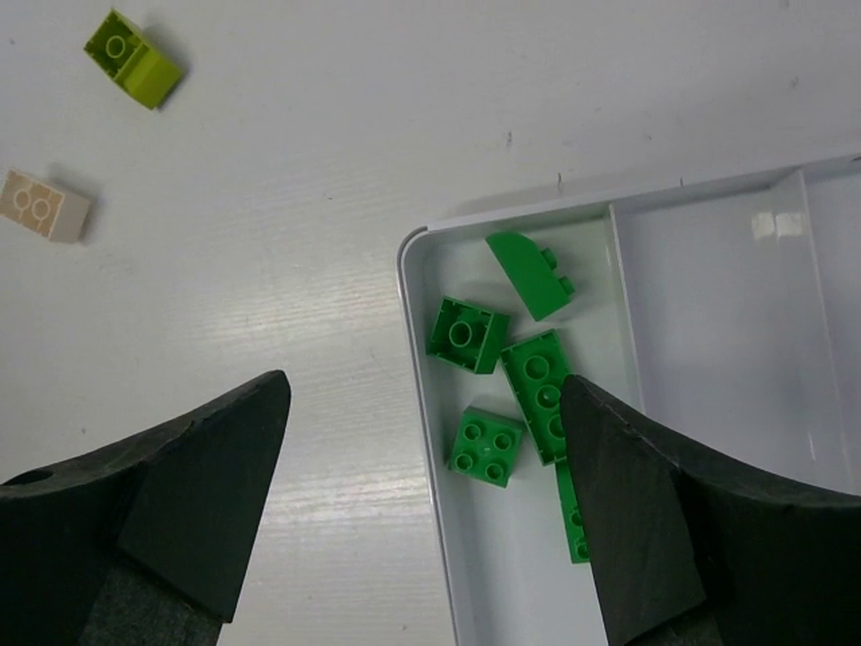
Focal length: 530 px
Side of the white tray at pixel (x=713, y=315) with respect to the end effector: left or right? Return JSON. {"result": "right"}
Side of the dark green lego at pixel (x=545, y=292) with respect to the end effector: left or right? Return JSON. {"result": "right"}
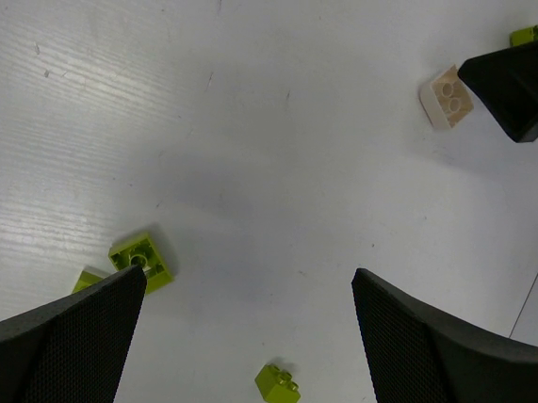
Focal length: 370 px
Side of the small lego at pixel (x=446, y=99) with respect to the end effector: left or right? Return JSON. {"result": "right"}
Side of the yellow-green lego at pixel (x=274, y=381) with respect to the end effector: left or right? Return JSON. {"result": "right"}
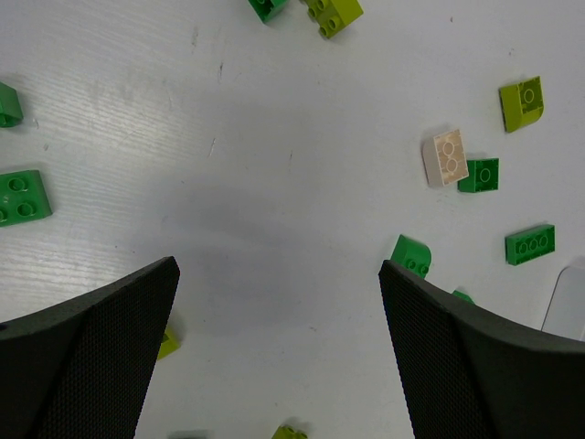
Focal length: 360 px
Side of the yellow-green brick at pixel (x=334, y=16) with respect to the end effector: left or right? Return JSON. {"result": "right"}
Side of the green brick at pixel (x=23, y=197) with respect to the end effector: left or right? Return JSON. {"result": "left"}
